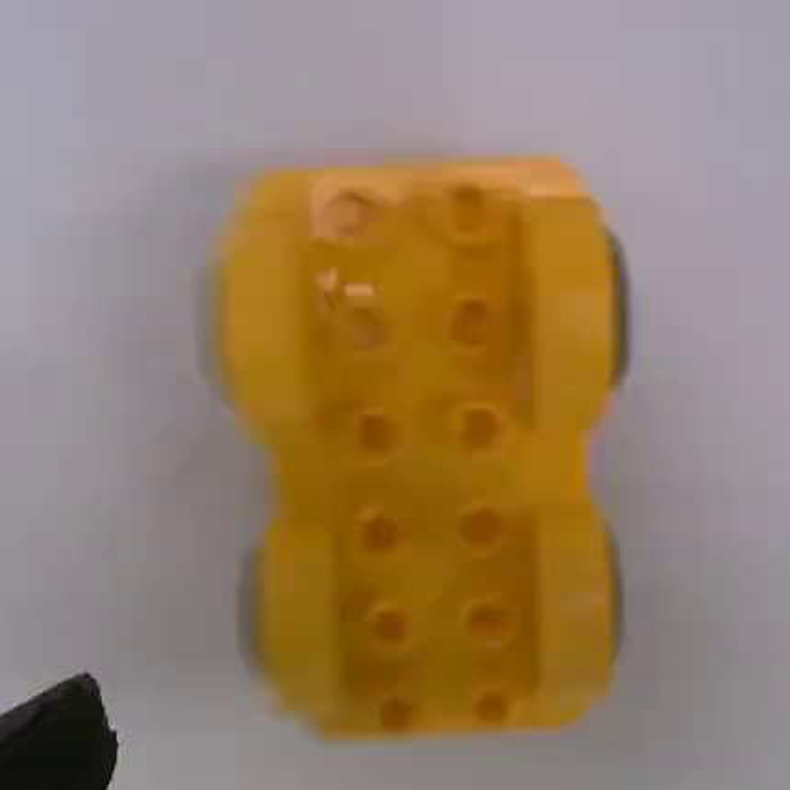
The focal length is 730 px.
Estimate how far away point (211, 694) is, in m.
0.149
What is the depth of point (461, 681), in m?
0.121
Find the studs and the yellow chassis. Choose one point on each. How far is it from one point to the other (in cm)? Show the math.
Studs: at (480, 528), depth ≈ 11.7 cm
Yellow chassis: at (426, 465), depth ≈ 11.4 cm
Difference across the image ≈ 1.3 cm
Depth difference = 11.7 - 11.4 = 0.3 cm
Distance = √(difference across the image² + depth difference²) = √(1.3² + 0.3²) = 1.3 cm
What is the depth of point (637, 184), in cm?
12.8
